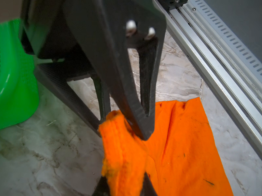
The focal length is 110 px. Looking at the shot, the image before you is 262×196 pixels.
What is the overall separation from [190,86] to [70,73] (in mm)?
226

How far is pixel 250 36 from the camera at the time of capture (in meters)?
0.294

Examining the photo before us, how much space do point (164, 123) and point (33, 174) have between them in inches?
8.78

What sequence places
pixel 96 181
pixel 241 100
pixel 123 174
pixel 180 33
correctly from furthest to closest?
1. pixel 180 33
2. pixel 241 100
3. pixel 96 181
4. pixel 123 174

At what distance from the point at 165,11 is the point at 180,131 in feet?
0.961

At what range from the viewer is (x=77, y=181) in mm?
160

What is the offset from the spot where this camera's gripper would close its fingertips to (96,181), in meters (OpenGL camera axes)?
(-0.050, -0.067, -0.069)

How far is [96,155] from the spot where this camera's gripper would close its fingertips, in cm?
10.3

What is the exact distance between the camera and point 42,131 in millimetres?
180

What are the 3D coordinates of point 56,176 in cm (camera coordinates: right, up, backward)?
(-11.4, -11.3, -16.0)

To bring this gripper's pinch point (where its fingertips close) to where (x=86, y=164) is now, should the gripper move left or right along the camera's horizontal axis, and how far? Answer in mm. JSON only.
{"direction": "left", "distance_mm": 67}

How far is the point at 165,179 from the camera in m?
0.168

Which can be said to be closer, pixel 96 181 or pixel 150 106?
pixel 150 106

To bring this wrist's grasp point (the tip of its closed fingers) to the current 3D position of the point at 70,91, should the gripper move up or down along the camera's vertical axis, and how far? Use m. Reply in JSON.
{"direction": "up", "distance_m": 0.057}

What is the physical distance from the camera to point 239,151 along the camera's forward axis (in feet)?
0.642

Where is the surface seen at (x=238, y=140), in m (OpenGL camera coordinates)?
(0.192, -0.072, -0.202)

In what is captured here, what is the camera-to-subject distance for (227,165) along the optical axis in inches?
7.33

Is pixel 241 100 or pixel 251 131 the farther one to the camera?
pixel 241 100

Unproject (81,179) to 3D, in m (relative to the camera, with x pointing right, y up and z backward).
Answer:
(-0.076, -0.117, -0.162)

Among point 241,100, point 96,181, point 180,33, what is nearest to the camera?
point 96,181

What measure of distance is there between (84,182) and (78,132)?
0.073 m

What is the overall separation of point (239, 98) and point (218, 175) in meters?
0.150

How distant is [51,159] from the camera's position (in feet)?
0.549

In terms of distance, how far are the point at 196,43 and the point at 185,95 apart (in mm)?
138

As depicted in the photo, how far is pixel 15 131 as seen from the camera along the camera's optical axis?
0.176 m

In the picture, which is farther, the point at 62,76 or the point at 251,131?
the point at 251,131

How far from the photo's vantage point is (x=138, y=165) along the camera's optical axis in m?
0.071
